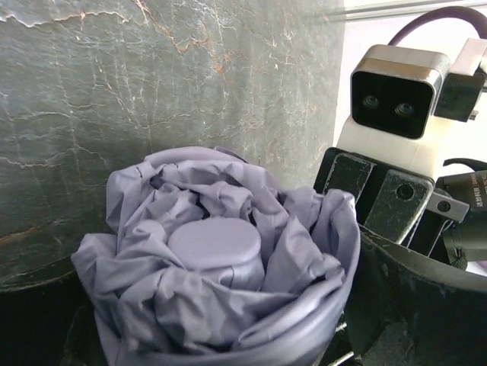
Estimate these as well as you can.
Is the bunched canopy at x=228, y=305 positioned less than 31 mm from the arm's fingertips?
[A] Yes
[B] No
[B]
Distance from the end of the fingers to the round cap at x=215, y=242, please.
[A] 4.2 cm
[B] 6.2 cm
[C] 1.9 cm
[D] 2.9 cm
[B]
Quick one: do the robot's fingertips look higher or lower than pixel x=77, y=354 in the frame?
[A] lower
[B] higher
[B]
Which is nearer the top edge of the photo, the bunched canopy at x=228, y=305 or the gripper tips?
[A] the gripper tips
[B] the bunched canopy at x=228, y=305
[A]
